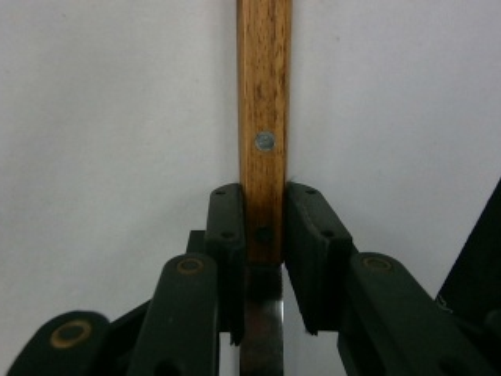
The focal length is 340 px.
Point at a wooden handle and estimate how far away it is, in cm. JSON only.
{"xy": [254, 33], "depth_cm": 8.0}
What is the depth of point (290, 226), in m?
0.089
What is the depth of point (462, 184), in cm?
11.3
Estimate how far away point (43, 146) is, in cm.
10.9
